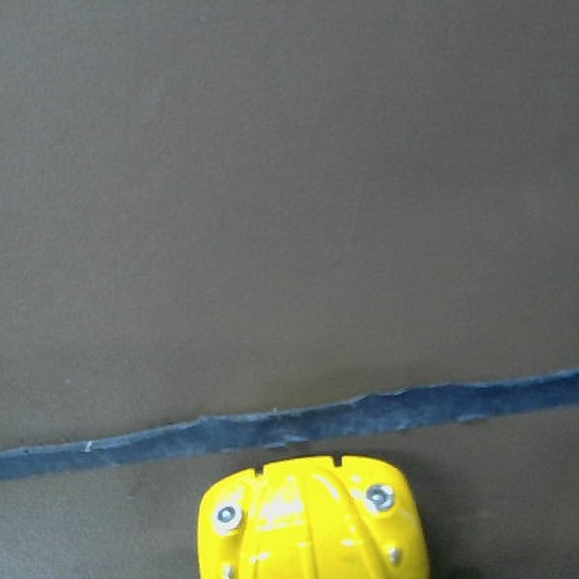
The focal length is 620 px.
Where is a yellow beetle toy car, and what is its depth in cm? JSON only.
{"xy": [312, 518], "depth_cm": 12.5}
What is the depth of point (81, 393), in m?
0.145
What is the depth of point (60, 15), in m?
0.128
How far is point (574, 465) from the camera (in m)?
0.141
